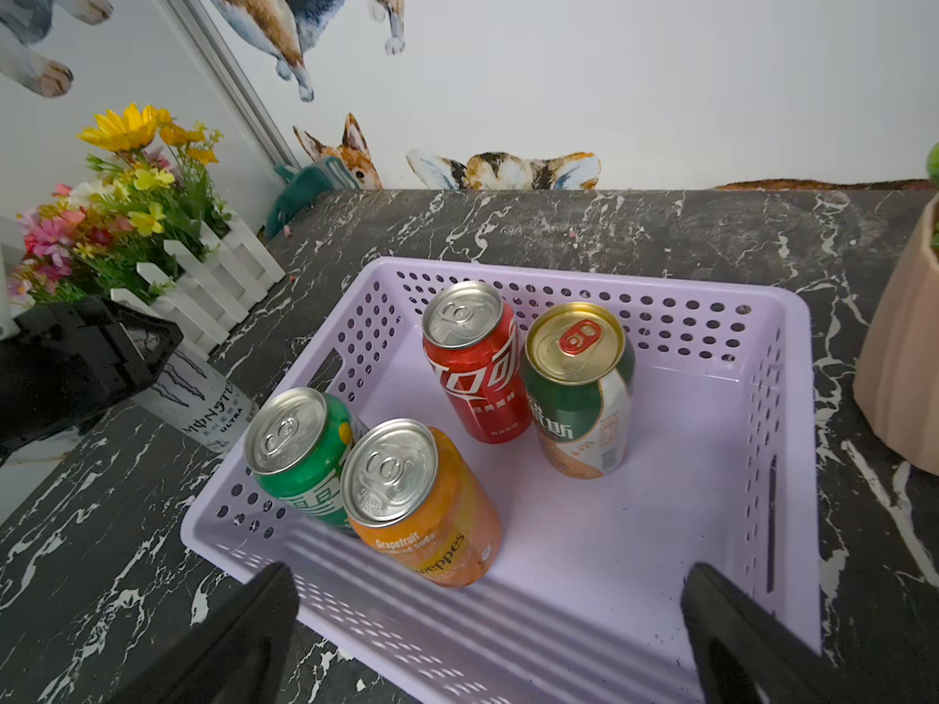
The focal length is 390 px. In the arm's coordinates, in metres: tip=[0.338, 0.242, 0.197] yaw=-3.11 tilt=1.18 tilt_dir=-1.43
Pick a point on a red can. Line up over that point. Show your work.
Red can: pixel (473, 345)
Going straight down, the gripper lands at: (570, 661)
Error right in the picture ≈ -0.030 m
Error up in the picture ≈ 0.138 m
Picture right, in the arm's axes = (cos(yaw), sin(yaw)) = (cos(-3.11), sin(-3.11)) = (-1.000, -0.032)
Picture up, in the arm's axes = (-sin(yaw), cos(yaw)) = (0.032, -1.000)
Move = error right × picture right + error up × picture up = -0.030 × (-1.000, -0.032) + 0.138 × (0.032, -1.000) = (0.034, -0.137) m
Target = tip + move = (0.338, 0.242) + (0.034, -0.137) = (0.372, 0.105) m
Length of the move = √(0.034² + (-0.137)²) = 0.141 m
Lined up already (within 0.02 m)? 0.141 ≥ 0.02, so no
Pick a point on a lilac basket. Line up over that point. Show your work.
Lilac basket: pixel (567, 626)
Going straight down, the gripper lands at: (570, 661)
Error right in the picture ≈ 0.000 m
Error up in the picture ≈ 0.016 m
Picture right, in the arm's axes = (cos(yaw), sin(yaw)) = (cos(-3.11), sin(-3.11)) = (-1.000, -0.032)
Picture up, in the arm's axes = (-sin(yaw), cos(yaw)) = (0.032, -1.000)
Move = error right × picture right + error up × picture up = 0.000 × (-1.000, -0.032) + 0.016 × (0.032, -1.000) = (0.001, -0.016) m
Target = tip + move = (0.338, 0.242) + (0.001, -0.016) = (0.339, 0.226) m
Length of the move = √(0.001² + (-0.016)²) = 0.016 m
Lined up already (within 0.02 m)? 0.016 < 0.02, so yes
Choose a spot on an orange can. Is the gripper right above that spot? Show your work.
Orange can: pixel (422, 514)
Going straight down, the gripper lands at: (570, 661)
Error right in the picture ≈ -0.054 m
Error up in the picture ≈ 0.046 m
Picture right, in the arm's axes = (cos(yaw), sin(yaw)) = (cos(-3.11), sin(-3.11)) = (-1.000, -0.032)
Picture up, in the arm's axes = (-sin(yaw), cos(yaw)) = (0.032, -1.000)
Move = error right × picture right + error up × picture up = -0.054 × (-1.000, -0.032) + 0.046 × (0.032, -1.000) = (0.055, -0.044) m
Target = tip + move = (0.338, 0.242) + (0.055, -0.044) = (0.393, 0.198) m
Length of the move = √(0.055² + (-0.044)²) = 0.070 m
Lined up (within 0.02 m)? 0.070 ≥ 0.02, so no
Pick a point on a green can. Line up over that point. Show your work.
Green can: pixel (304, 431)
Going straight down, the gripper lands at: (570, 661)
Error right in the picture ≈ -0.134 m
Error up in the picture ≈ 0.097 m
Picture right, in the arm's axes = (cos(yaw), sin(yaw)) = (cos(-3.11), sin(-3.11)) = (-1.000, -0.032)
Picture up, in the arm's axes = (-sin(yaw), cos(yaw)) = (0.032, -1.000)
Move = error right × picture right + error up × picture up = -0.134 × (-1.000, -0.032) + 0.097 × (0.032, -1.000) = (0.137, -0.093) m
Target = tip + move = (0.338, 0.242) + (0.137, -0.093) = (0.475, 0.149) m
Length of the move = √(0.137² + (-0.093)²) = 0.166 m
Lined up already (within 0.02 m)? 0.166 ≥ 0.02, so no
